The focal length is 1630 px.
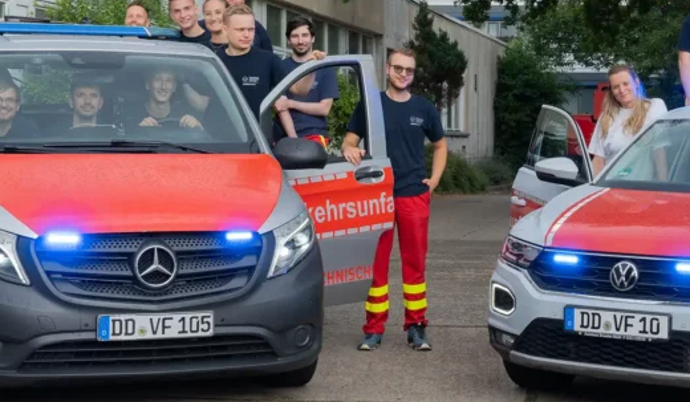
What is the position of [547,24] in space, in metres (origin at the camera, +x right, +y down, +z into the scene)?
(8.50, -7.41, 68.18)

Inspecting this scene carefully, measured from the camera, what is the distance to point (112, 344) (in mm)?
7267

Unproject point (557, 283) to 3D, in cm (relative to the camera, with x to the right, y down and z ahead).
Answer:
(101, 39, 772)

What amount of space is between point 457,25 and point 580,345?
135ft

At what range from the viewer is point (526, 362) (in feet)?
25.6

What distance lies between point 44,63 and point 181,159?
104cm

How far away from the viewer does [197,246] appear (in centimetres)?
737

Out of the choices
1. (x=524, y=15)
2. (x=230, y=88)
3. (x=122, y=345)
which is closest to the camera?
(x=122, y=345)

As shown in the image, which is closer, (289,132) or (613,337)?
(613,337)

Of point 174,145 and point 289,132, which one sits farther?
point 289,132

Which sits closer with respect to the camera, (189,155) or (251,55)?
(189,155)

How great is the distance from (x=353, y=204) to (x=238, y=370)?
6.65 ft

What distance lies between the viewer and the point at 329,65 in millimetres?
9259

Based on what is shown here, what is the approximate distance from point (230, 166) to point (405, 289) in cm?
206

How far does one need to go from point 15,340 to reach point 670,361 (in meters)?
2.91

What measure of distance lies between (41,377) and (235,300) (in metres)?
0.91

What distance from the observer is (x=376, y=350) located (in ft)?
31.8

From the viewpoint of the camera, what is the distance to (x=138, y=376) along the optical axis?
731 centimetres

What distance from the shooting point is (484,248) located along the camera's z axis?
1850 centimetres

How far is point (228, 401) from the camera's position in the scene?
806cm

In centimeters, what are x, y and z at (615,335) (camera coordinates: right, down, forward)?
(123, 61, 743)

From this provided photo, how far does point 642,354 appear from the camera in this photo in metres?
7.42

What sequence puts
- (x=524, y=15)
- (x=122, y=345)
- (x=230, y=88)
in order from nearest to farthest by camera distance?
(x=122, y=345) < (x=230, y=88) < (x=524, y=15)
